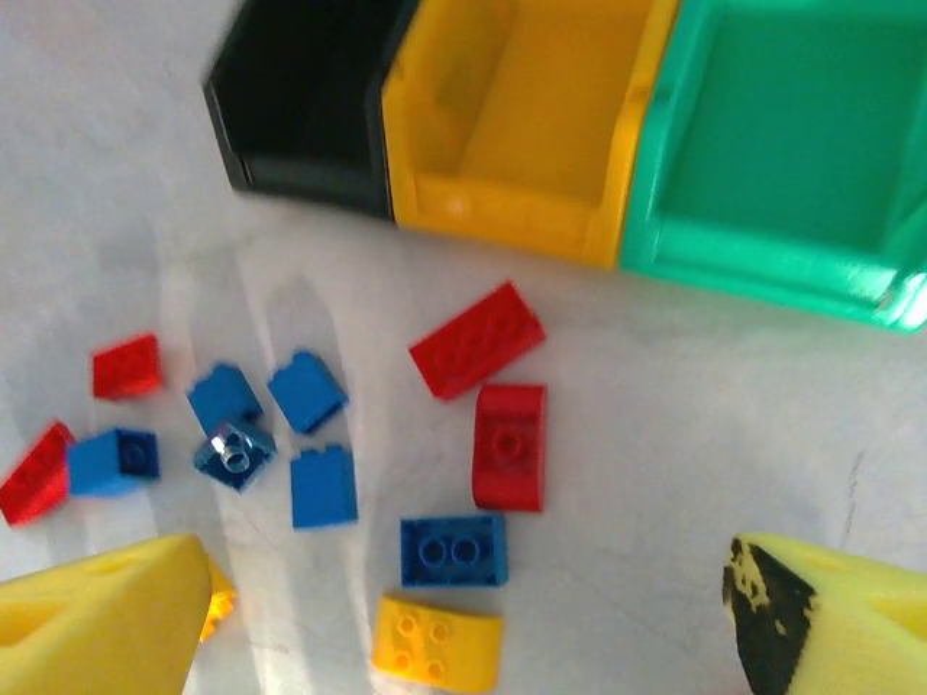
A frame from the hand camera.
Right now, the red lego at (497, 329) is 201mm from the gripper tips.
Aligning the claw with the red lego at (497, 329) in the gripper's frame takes 18mm right and 46mm down.
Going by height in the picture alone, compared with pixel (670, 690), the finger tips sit higher.
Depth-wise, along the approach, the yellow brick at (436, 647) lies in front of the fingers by 103mm.
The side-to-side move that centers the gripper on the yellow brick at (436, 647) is 11mm left.
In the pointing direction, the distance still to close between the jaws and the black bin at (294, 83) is 336mm.
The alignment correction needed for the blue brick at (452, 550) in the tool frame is 4mm left and 128mm down.
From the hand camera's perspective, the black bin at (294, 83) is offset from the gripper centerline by 65mm up.
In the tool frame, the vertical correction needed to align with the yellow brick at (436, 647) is 163mm down.
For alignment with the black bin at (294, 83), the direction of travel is left.
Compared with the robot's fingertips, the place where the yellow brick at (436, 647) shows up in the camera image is lower.
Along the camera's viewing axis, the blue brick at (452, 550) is 264mm out.
